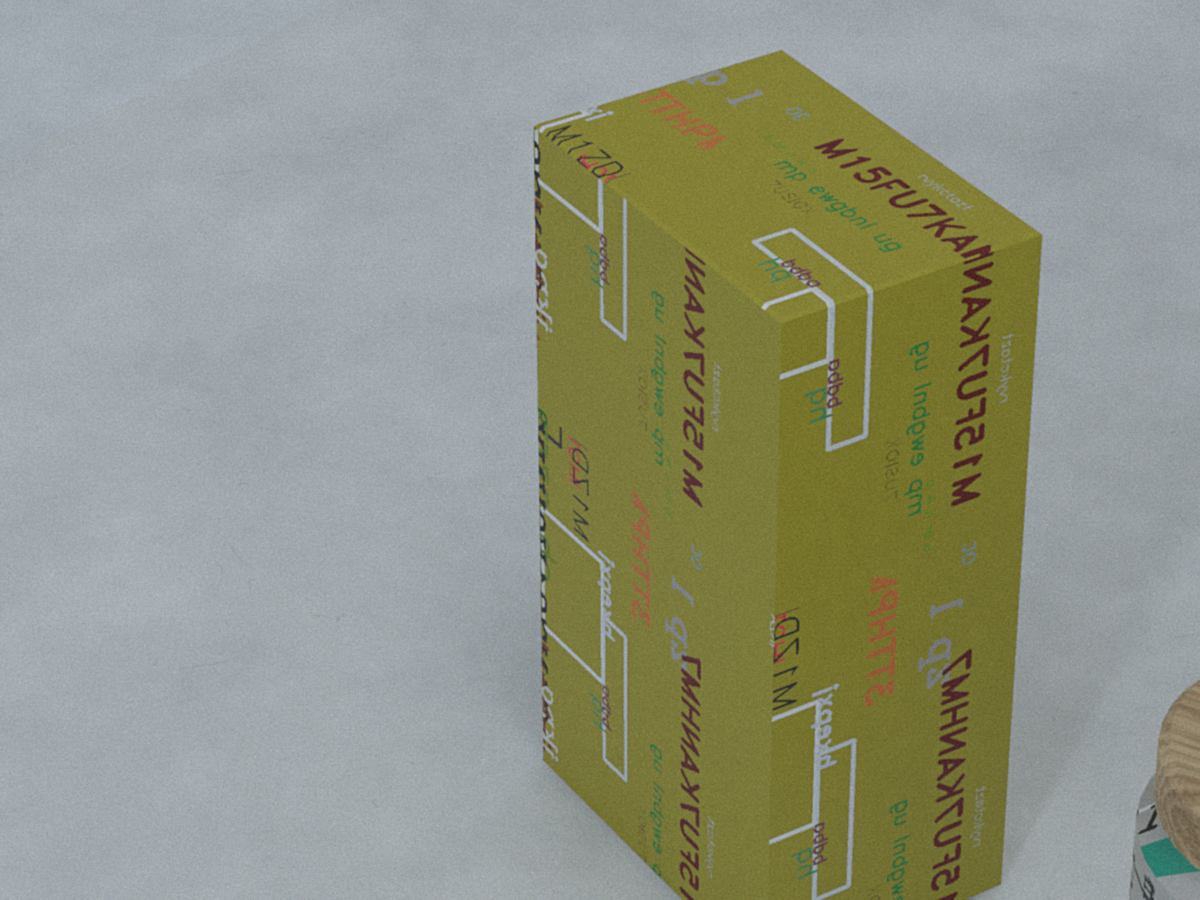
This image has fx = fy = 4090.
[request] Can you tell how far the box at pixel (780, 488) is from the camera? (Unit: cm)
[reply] Roughly 79.5cm
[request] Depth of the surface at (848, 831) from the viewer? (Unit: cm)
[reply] Roughly 85.5cm
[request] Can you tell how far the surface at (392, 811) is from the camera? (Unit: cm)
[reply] Roughly 91.5cm
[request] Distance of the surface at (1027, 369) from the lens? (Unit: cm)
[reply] Roughly 81.7cm
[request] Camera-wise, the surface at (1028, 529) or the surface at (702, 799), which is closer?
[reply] The surface at (702, 799)
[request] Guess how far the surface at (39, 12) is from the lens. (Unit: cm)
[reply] Roughly 257.5cm
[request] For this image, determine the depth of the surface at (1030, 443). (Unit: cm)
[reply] Roughly 103.9cm
